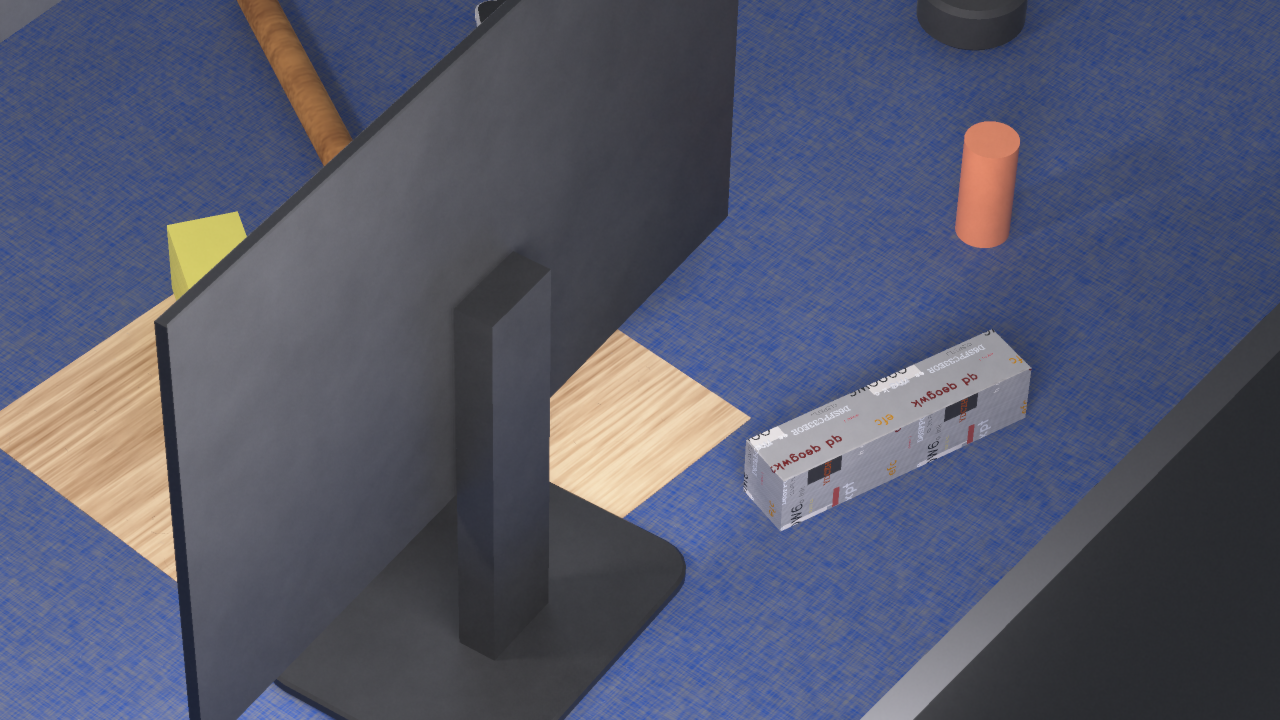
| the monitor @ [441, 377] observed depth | 2.2 m |
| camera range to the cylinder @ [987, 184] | 2.6 m |
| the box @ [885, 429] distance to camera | 2.4 m |
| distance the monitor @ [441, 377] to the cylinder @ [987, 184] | 0.5 m |
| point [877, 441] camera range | 2.4 m |
